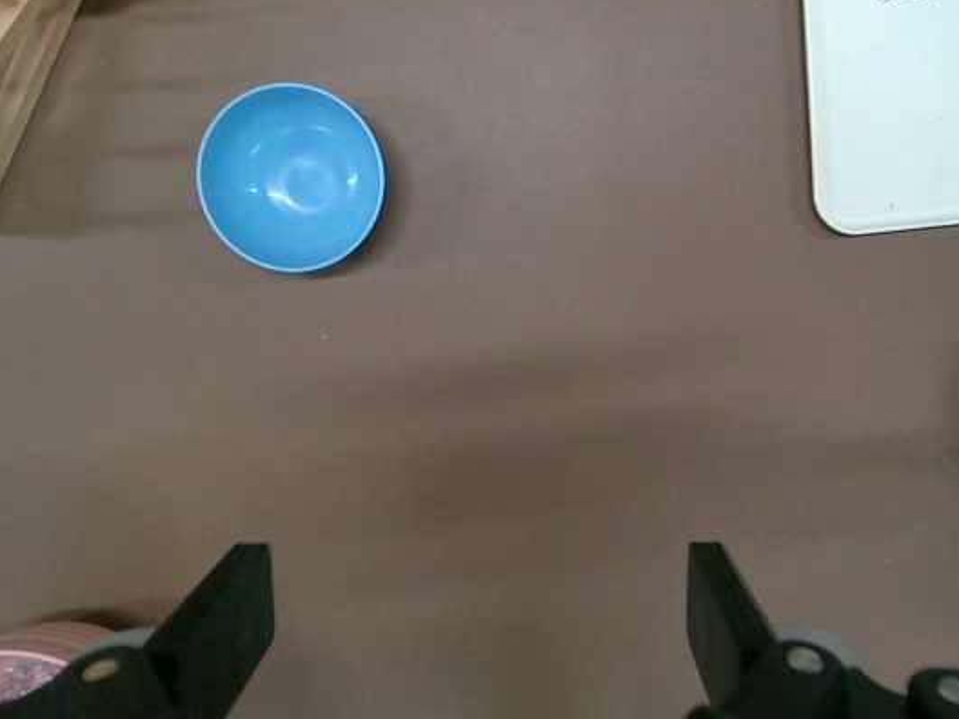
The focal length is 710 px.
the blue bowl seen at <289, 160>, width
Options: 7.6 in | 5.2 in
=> 5.2 in
